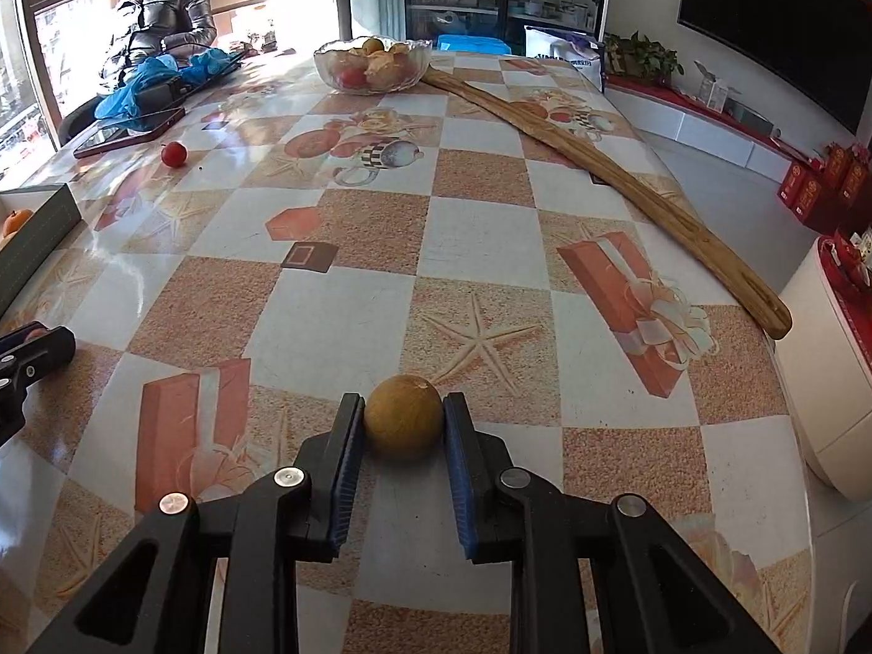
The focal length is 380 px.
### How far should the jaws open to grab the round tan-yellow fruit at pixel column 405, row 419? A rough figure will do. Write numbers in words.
Two centimetres

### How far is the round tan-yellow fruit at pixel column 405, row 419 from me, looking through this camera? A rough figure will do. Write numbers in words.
Ten centimetres

